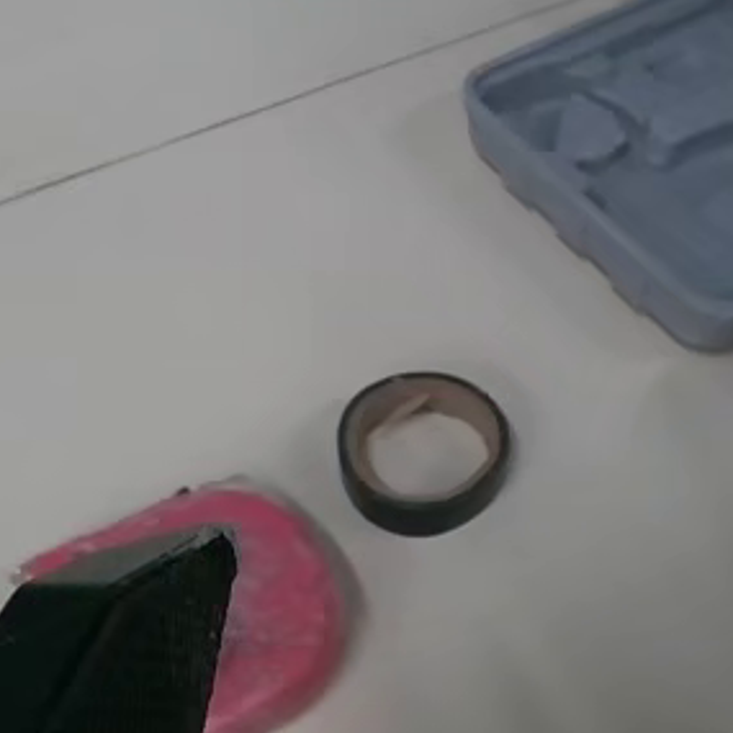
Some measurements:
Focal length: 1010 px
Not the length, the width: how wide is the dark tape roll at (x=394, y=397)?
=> 4.2 cm.
